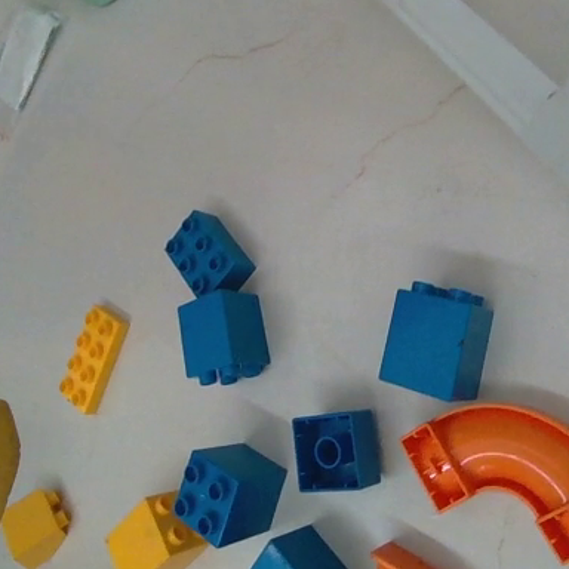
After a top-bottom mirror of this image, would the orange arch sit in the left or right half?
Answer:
right
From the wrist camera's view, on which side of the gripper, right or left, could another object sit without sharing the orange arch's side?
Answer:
left
